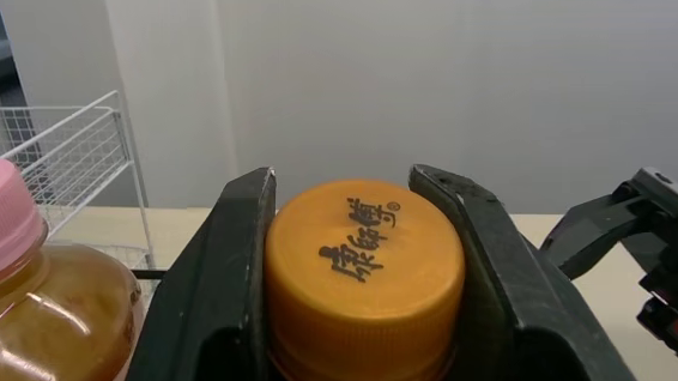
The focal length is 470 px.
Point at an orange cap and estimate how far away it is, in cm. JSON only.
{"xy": [364, 258], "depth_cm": 6.6}
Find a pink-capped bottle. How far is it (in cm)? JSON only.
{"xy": [29, 324], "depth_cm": 9.7}
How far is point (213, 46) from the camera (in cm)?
108.5
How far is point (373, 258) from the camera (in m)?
0.066
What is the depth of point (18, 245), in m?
0.096
